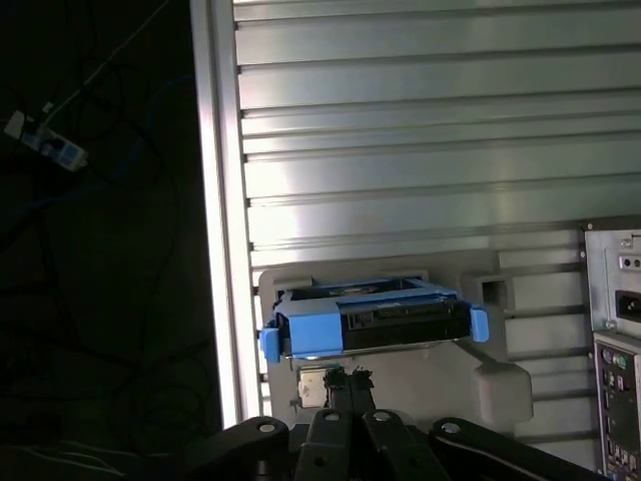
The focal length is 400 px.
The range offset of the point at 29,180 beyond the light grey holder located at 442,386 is 76.5 cm.
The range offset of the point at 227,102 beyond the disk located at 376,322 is 14.5 cm.
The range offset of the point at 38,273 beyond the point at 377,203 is 77.1 cm.
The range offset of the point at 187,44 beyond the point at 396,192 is 79.3 cm.
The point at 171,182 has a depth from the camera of 114.9 cm.
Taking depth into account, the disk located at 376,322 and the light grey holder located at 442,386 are 19.2 cm apart.
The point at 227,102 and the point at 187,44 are 97.2 cm apart.
